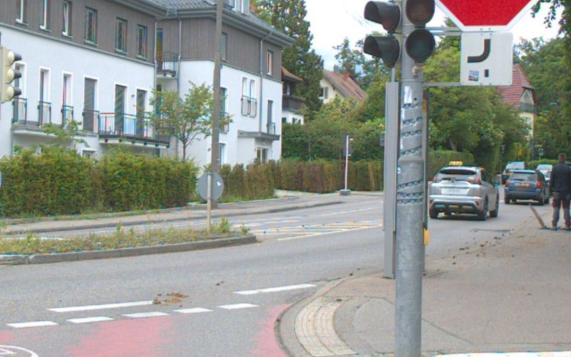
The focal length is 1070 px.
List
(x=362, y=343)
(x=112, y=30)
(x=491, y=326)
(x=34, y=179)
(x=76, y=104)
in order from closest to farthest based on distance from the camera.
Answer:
(x=362, y=343), (x=491, y=326), (x=34, y=179), (x=76, y=104), (x=112, y=30)

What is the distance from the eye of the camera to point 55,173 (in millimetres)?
33195

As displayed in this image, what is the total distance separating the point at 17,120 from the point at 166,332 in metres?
33.9

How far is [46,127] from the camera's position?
39318mm

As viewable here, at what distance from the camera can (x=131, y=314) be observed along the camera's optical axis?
11319 millimetres

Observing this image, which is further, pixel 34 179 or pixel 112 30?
pixel 112 30

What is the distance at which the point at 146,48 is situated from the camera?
53.0 meters

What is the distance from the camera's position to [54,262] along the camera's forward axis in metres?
17.0

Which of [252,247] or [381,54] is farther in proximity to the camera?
[252,247]

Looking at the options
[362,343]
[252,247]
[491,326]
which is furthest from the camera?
[252,247]

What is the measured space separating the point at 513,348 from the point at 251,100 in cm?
5616

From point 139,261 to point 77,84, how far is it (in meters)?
30.2

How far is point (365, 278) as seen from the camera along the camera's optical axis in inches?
575

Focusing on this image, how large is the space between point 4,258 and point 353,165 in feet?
159

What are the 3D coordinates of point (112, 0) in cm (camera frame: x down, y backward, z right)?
(-778, -4896, -797)

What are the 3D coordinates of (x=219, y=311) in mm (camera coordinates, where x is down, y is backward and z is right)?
(1412, -11948, -747)

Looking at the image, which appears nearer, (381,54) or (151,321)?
(381,54)

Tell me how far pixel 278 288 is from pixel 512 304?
10.3 feet

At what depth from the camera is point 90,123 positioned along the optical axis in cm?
4773

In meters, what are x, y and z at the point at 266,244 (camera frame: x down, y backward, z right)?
(1.26, -21.49, -0.39)

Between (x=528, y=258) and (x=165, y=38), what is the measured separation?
43.8m

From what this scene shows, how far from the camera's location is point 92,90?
48.1 m

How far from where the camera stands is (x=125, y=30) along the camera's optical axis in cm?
5107
